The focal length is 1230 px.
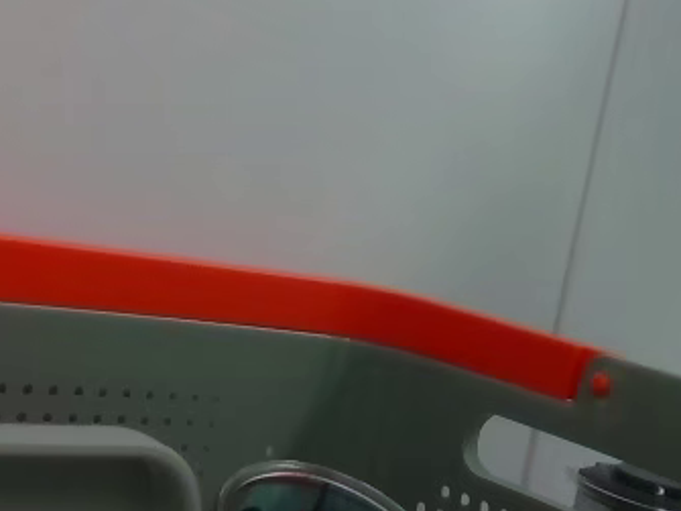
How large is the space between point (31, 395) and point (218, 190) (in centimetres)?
11.4

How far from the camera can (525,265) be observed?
2.207 feet

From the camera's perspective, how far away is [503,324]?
0.516 m

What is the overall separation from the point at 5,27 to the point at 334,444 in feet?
0.734

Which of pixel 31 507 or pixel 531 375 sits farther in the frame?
pixel 531 375

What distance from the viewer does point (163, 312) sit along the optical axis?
492mm

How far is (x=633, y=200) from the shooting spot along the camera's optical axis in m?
0.734

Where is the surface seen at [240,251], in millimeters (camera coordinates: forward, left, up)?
(534, 43, 2)

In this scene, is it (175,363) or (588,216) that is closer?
(175,363)

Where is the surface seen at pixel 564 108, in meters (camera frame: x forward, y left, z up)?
(0.670, -0.123, 0.080)

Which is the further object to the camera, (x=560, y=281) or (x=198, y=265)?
(x=560, y=281)

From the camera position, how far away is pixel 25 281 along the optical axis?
454mm

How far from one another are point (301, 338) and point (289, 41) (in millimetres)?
128

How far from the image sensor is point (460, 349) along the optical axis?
0.527m

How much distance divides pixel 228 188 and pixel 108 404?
0.102 meters

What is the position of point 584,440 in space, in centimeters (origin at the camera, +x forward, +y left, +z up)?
(48.0, -9.5, -7.2)

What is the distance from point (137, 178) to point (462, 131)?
19.0cm

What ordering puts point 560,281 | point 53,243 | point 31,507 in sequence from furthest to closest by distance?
point 560,281, point 53,243, point 31,507

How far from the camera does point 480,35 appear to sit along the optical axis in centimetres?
61.1

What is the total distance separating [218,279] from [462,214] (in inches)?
6.64

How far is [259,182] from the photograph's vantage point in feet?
1.749

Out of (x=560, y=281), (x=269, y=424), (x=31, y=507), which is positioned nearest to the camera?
(x=31, y=507)

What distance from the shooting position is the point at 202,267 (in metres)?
0.500
